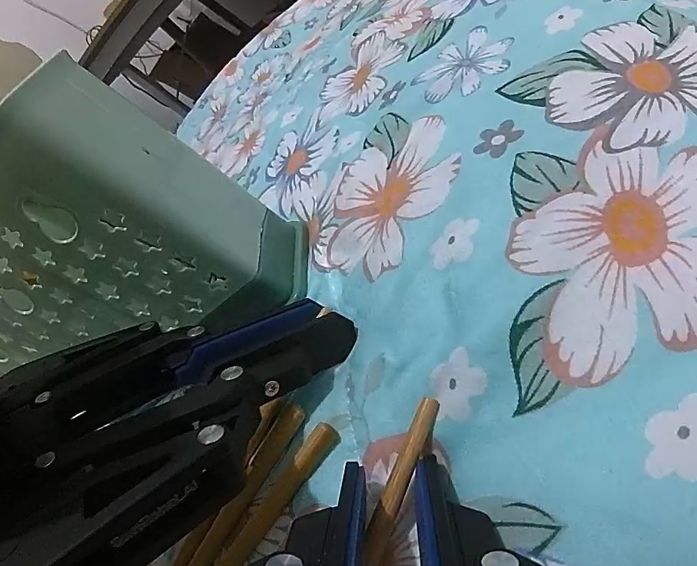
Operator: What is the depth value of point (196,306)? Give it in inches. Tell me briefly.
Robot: Point (196,306) is at a depth of 7.7 inches.
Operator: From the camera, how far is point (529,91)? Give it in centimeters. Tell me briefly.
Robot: Looking through the camera, point (529,91) is about 15.4 centimeters away.
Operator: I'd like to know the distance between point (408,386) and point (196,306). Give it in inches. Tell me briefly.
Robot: From point (408,386) to point (196,306) it is 4.3 inches.
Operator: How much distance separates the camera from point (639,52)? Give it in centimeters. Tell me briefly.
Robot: The z-distance from the camera to point (639,52) is 12.6 centimeters.
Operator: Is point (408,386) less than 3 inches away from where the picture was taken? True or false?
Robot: False.
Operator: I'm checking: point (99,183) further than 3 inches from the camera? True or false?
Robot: True.
